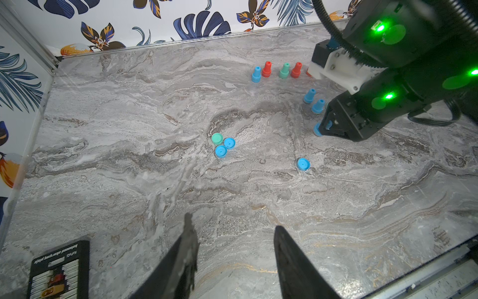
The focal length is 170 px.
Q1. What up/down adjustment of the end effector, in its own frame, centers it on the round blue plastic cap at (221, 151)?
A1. down 9.9 centimetres

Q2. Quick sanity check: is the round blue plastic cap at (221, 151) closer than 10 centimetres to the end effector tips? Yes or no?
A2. no

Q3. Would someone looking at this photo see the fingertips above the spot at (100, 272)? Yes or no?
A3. yes

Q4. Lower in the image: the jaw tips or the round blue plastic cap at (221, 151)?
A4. the jaw tips

